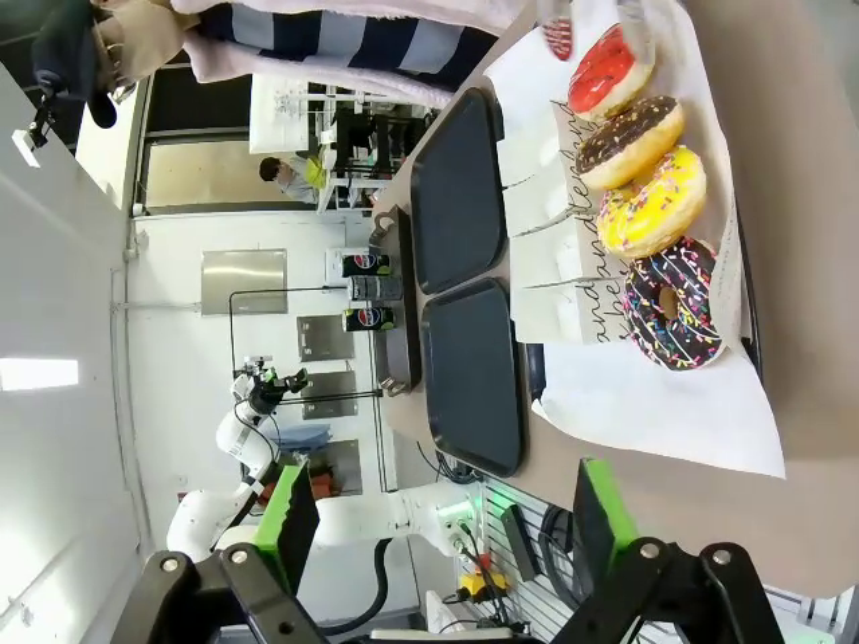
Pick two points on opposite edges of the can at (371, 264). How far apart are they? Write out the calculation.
Actual size: about 10.7 cm
Edge pixels: (342, 266), (389, 264)
Size in pixels = sqrt((389 - 342)^2 + (266 - 264)^2) = 47 px
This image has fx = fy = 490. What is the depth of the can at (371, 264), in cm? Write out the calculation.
Depth = focal length * actual size / size in pixels = 490 * 10.7 / 47 = 111.6 cm
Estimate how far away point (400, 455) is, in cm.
407.0
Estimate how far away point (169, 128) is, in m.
3.61
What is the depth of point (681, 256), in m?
0.28
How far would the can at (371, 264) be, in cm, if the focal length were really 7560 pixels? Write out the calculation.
Depth = focal length * actual size / size in pixels = 7560 * 10.7 / 47 = 1721.1 cm
